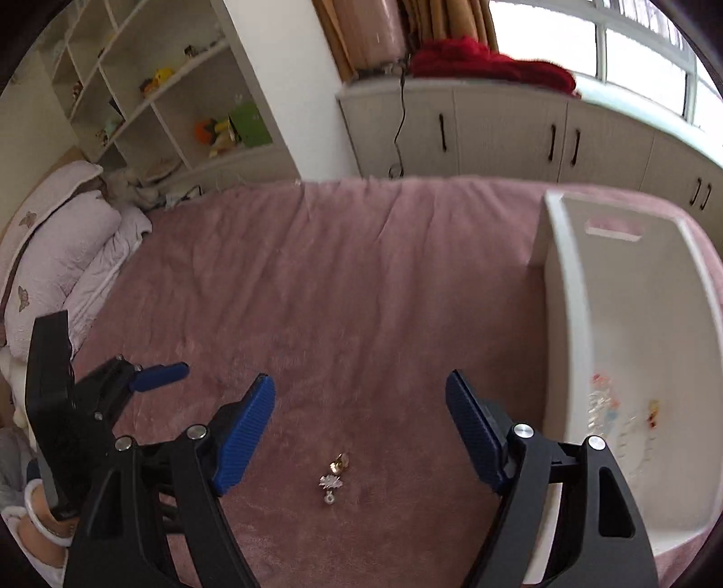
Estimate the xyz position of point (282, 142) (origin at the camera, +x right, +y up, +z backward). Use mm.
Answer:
(-181, 363, -543)

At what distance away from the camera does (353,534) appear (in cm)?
17.3

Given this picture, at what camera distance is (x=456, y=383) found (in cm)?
9.8

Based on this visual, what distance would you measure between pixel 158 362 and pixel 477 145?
0.965 m

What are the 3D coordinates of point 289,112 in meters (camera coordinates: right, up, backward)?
(-0.169, 0.444, -0.529)

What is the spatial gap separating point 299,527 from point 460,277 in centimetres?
29.9

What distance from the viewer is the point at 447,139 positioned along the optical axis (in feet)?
2.393

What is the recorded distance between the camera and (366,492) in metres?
0.196

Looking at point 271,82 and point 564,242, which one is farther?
point 271,82

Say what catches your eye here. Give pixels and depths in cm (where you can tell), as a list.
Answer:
- pale pillow (49,244)
- white tray (565,317)
- red cloth (488,61)
- small gold-and-silver earring (334,477): 20.9 cm

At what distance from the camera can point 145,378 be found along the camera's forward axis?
6.78 inches

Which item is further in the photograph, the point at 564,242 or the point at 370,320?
the point at 370,320

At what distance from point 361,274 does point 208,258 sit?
31.7 cm

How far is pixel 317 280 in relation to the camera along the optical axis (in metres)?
0.346

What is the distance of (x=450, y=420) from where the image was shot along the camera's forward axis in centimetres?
21.4

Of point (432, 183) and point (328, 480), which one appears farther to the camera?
point (432, 183)

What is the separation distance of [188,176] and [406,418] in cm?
91.0

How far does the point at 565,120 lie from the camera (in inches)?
20.11
